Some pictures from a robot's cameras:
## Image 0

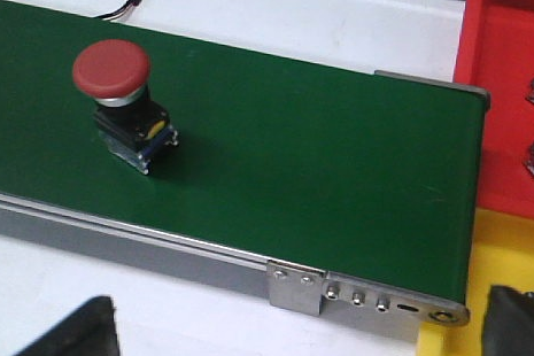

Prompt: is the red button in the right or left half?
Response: left

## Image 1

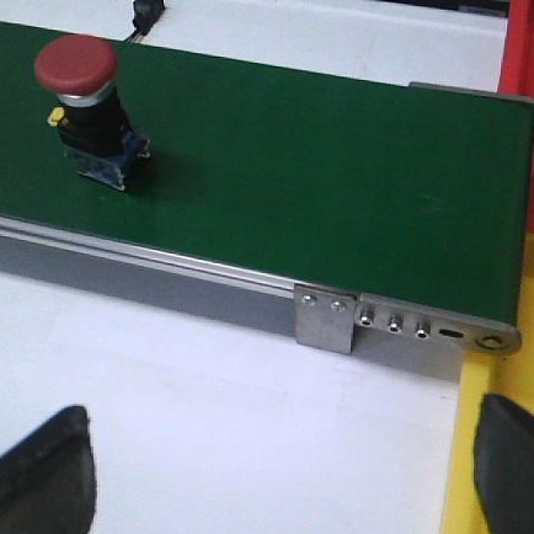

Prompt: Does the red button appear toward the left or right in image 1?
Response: left

